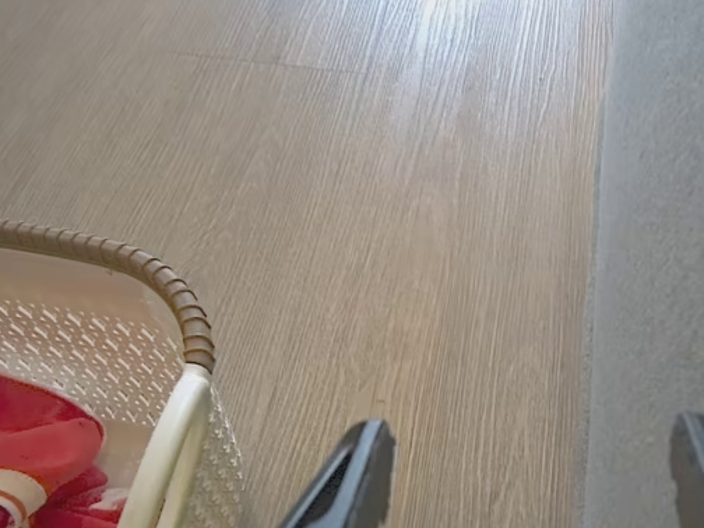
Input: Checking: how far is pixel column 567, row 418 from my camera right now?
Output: About 15.8 inches.
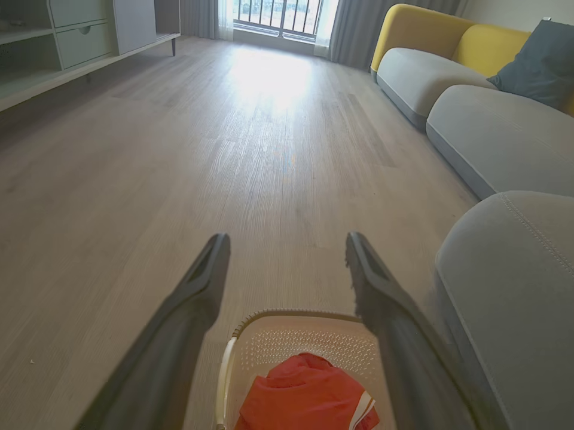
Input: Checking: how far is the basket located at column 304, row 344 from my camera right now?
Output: About 20.9 inches.
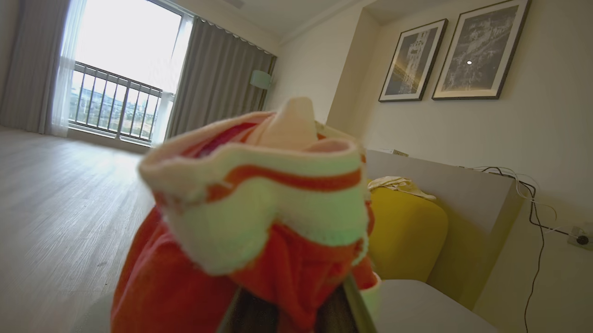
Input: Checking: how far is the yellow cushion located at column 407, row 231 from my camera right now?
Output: About 36.4 inches.
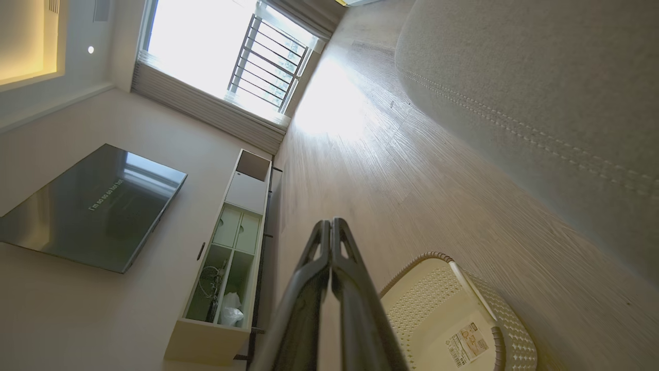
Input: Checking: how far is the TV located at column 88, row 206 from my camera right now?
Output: About 63.3 inches.
